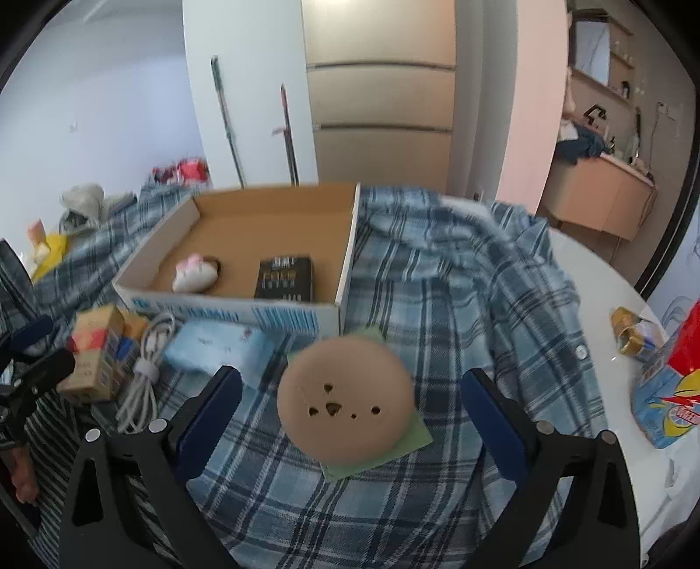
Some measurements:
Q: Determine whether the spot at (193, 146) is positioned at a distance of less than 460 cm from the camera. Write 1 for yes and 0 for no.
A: 1
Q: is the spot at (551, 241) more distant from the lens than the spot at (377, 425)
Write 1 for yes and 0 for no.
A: 1
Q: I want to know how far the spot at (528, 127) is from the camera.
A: The camera is 74.3 cm from the spot at (528, 127).
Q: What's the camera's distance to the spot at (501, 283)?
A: Roughly 19.1 cm.
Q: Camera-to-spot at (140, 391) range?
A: About 14.9 cm.
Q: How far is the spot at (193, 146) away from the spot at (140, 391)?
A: roughly 358.6 cm
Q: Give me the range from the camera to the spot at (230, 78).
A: Its depth is about 108.4 cm.
